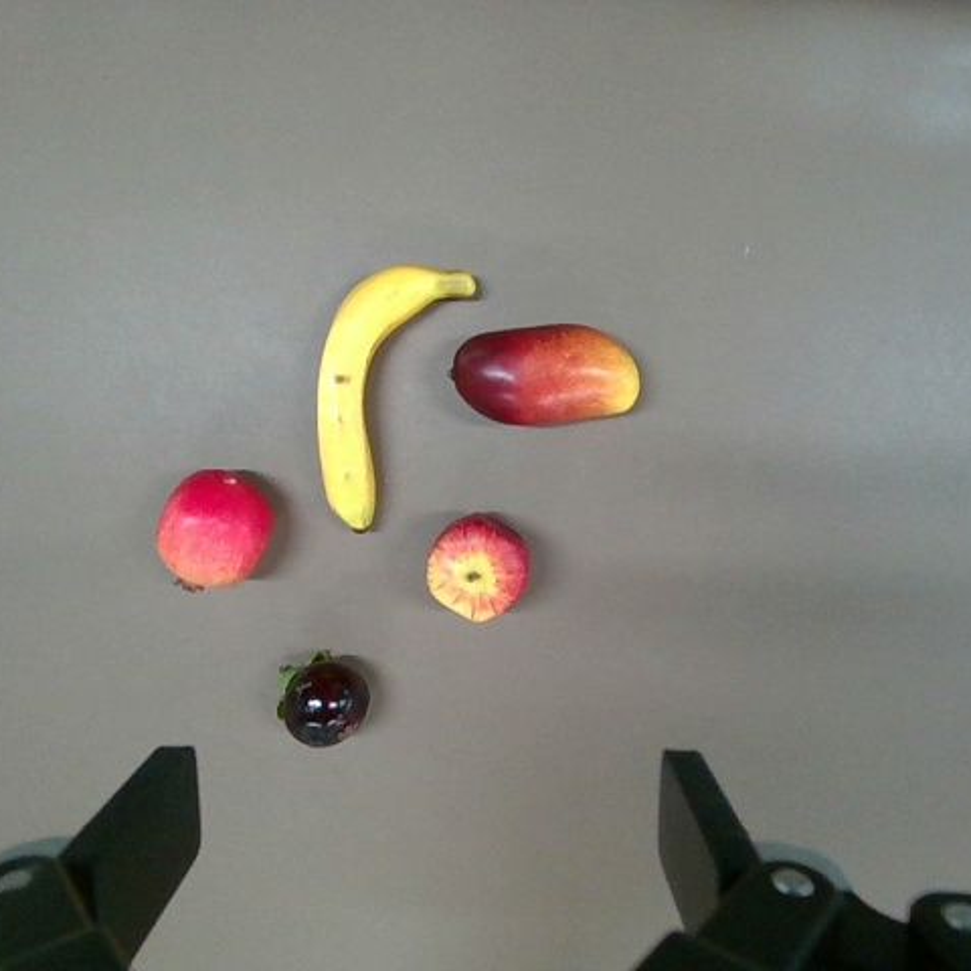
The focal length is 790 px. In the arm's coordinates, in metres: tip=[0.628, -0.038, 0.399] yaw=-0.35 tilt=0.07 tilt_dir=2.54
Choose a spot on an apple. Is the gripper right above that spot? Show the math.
Apple: at (478, 565)
Where the gripper would land: (499, 553)
Gap right in the image ~ -0.013 m
Gap up in the image ~ -0.007 m
Image right, in the arm's axes = (cos(yaw), sin(yaw)) = (cos(-0.35), sin(-0.35)) = (0.939, -0.343)
Image up, in the arm's axes = (-sin(yaw), cos(yaw)) = (0.343, 0.939)
Move = gap right * image right + gap up * image up = -0.013 * (0.939, -0.343) + (-0.007) * (0.343, 0.939) = (-0.015, -0.002) m
Target = tip + move = (0.628, -0.038) + (-0.015, -0.002) = (0.613, -0.040) m
Length of the move = sqrt((-0.015)**2 + (-0.002)**2) = 0.015 m
Lined up (within 0.02 m)? 0.015 < 0.02, so yes
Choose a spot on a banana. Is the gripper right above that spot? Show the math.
Banana: at (393, 294)
Where the gripper would land: (499, 553)
Gap right in the image ~ -0.068 m
Gap up in the image ~ 0.171 m
Image right, in the arm's axes = (cos(yaw), sin(yaw)) = (cos(-0.35), sin(-0.35)) = (0.939, -0.343)
Image up, in the arm's axes = (-sin(yaw), cos(yaw)) = (0.343, 0.939)
Move = gap right * image right + gap up * image up = -0.068 * (0.939, -0.343) + 0.171 * (0.343, 0.939) = (-0.005, 0.184) m
Target = tip + move = (0.628, -0.038) + (-0.005, 0.184) = (0.623, 0.146) m
Length of the move = sqrt((-0.005)**2 + 0.184**2) = 0.184 m
Lined up (within 0.02 m)? 0.184 >= 0.02, so no
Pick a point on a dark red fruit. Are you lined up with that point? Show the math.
Dark red fruit: at (324, 696)
Where the gripper would land: (499, 553)
Gap right in the image ~ -0.124 m
Gap up in the image ~ -0.102 m
Image right, in the arm's axes = (cos(yaw), sin(yaw)) = (cos(-0.35), sin(-0.35)) = (0.939, -0.343)
Image up, in the arm's axes = (-sin(yaw), cos(yaw)) = (0.343, 0.939)
Move = gap right * image right + gap up * image up = -0.124 * (0.939, -0.343) + (-0.102) * (0.343, 0.939) = (-0.151, -0.053) m
Target = tip + move = (0.628, -0.038) + (-0.151, -0.053) = (0.477, -0.091) m
Length of the move = sqrt((-0.151)**2 + (-0.053)**2) = 0.160 m
Lined up (within 0.02 m)? 0.160 >= 0.02, so no
